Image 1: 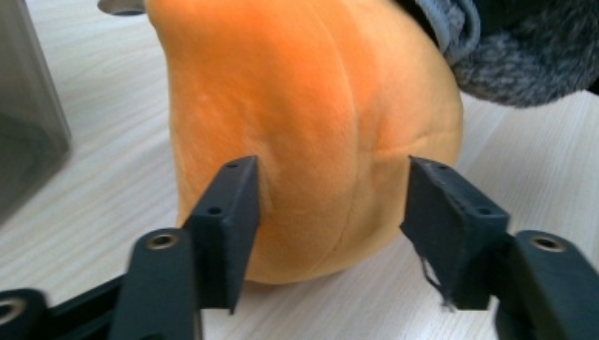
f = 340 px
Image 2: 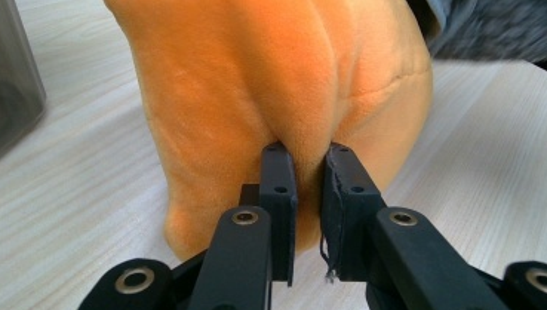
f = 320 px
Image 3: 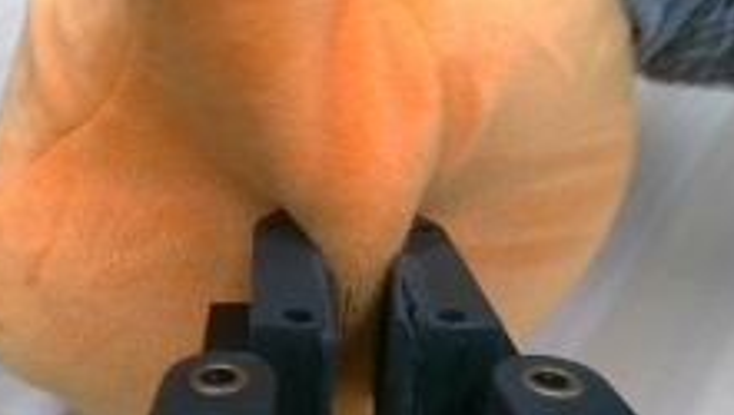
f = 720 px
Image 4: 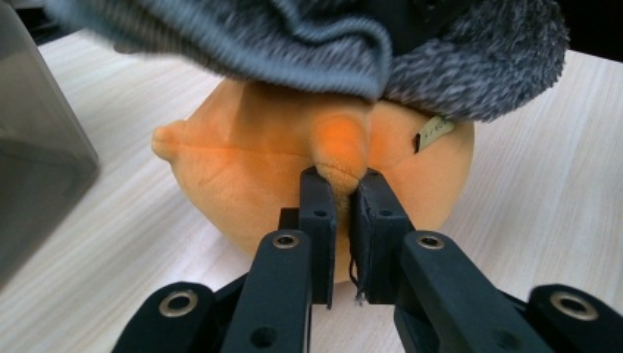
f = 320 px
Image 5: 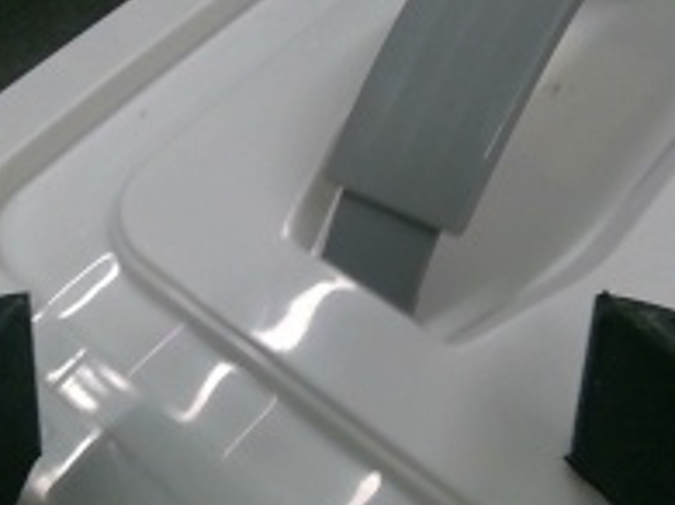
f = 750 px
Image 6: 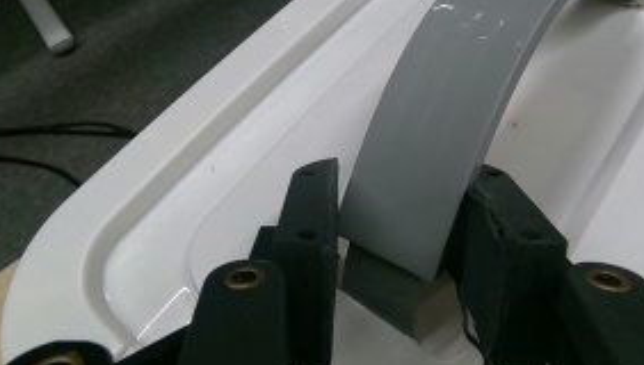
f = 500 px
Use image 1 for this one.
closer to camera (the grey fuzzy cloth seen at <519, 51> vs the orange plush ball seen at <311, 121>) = The orange plush ball.
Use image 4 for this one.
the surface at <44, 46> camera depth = 35 cm.
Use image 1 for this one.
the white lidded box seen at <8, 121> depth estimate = 15 cm.
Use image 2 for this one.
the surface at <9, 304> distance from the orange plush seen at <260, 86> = 13 cm.
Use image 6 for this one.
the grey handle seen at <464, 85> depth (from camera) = 10 cm.
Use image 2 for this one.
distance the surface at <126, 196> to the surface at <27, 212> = 4 cm.
